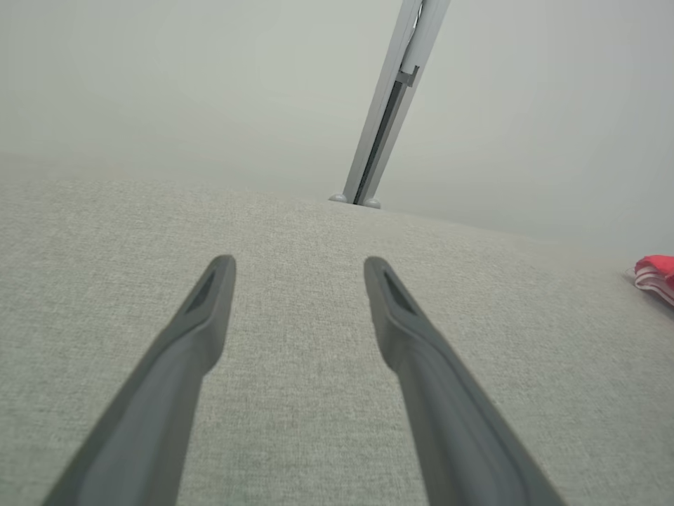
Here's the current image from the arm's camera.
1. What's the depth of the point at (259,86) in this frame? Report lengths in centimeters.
57.3
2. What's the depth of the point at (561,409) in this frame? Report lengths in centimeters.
22.6
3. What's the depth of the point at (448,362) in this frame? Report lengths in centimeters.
7.0
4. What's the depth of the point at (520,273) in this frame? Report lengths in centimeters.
35.4
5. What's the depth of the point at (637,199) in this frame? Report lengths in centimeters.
82.9
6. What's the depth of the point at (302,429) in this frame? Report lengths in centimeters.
17.2
